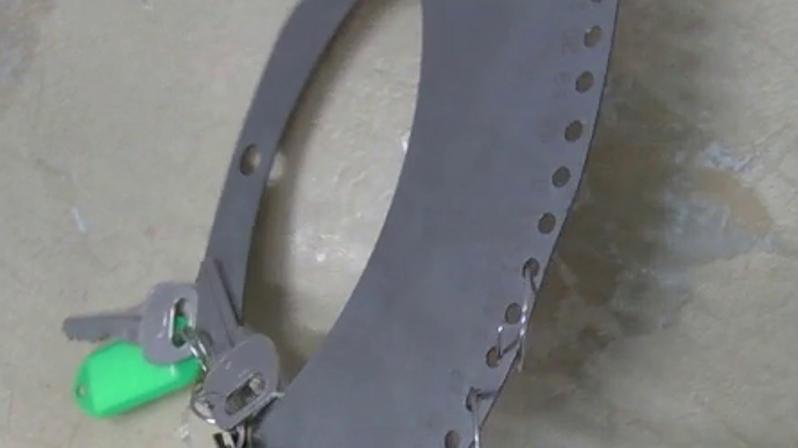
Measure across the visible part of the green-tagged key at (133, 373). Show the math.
Actual span ~ 2.0 cm
Edges: (122, 342), (145, 402)
Apparent span = sqrt((145 - 122)**2 + (402 - 342)**2) = 64 px
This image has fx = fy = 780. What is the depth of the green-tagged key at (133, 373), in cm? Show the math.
Depth = focal length * actual span / apparent span = 780 * 2.0 / 64 = 24.4 cm
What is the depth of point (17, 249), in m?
0.252
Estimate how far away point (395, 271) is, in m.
0.181
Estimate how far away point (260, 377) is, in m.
0.206
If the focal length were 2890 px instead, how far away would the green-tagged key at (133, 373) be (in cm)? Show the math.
Depth = focal length * actual span / apparent span = 2890 * 2.0 / 64 = 90.3 cm
